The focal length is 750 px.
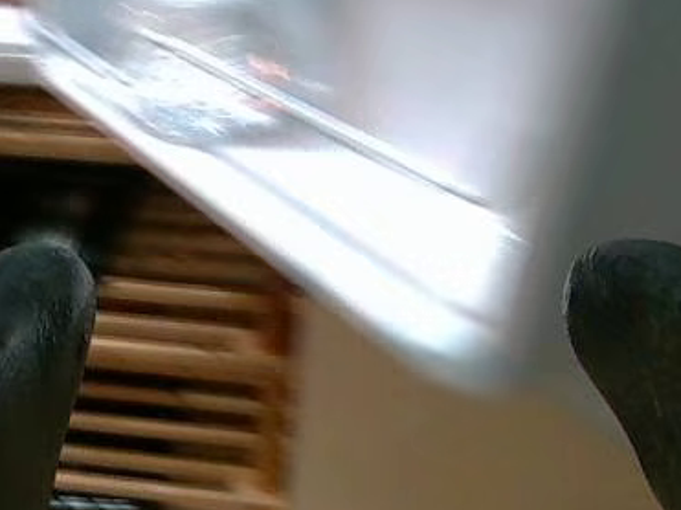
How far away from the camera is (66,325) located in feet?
0.277

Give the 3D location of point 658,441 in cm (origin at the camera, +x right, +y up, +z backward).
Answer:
(3.5, -2.1, -8.8)

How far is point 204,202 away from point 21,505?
0.230 m

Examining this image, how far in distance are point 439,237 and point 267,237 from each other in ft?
0.205

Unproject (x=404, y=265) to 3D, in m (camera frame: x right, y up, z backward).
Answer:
(0.021, -0.003, -0.248)

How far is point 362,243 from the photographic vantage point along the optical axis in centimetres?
25.9

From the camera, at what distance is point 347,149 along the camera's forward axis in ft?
0.996

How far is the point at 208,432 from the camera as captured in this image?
0.781 metres

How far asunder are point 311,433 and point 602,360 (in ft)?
1.865

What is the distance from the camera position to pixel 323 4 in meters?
0.284

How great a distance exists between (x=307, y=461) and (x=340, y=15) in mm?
475

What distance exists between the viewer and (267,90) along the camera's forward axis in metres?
0.294

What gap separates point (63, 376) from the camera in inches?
3.32

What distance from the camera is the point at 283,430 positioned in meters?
0.697

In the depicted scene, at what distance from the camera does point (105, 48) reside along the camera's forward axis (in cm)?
37.3

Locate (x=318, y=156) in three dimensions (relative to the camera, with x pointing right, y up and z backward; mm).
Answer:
(-10, 40, -302)
